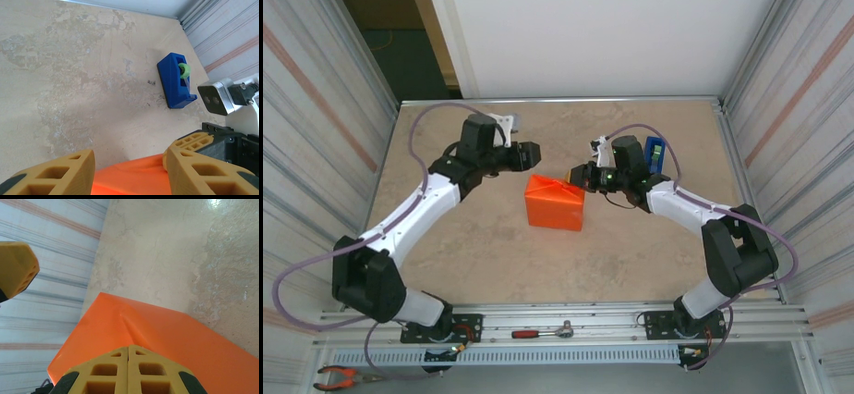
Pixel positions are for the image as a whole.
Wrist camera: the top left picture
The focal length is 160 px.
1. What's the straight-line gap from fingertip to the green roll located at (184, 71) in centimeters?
approximately 39.8cm
